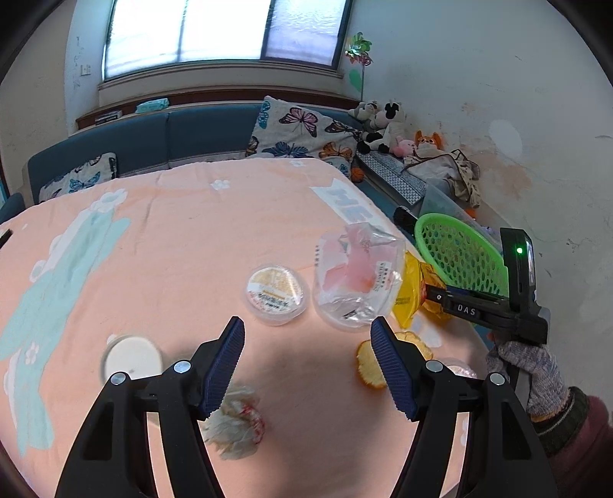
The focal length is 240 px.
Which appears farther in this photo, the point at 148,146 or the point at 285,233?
the point at 148,146

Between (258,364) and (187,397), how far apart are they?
0.506 feet

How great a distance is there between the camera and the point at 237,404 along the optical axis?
14.1 cm

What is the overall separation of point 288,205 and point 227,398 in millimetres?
330

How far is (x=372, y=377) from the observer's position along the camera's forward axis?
19.6cm

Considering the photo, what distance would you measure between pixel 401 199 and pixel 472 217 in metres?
0.365

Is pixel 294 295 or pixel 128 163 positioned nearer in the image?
pixel 294 295

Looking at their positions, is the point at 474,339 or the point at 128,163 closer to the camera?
the point at 474,339

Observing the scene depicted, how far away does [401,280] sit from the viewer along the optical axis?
10.51 inches

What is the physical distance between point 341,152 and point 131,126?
1.156 meters

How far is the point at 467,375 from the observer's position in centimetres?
18.6

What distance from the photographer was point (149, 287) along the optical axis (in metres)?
0.240

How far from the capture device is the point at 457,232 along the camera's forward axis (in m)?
0.478

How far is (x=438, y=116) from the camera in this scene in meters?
0.932

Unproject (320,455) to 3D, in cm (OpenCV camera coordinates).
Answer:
(1.3, 16.5, 15.0)

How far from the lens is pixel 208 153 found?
106.3 centimetres

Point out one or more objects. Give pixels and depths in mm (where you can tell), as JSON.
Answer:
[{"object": "crumpled wrapper", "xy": [238, 421], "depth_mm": 129}, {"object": "clear plastic bag", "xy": [356, 280]}, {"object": "clear lidded cup", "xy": [275, 295]}, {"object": "orange peel", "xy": [368, 364], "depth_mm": 207}]

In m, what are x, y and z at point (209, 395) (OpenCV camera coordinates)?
(-0.033, 0.046, 0.067)
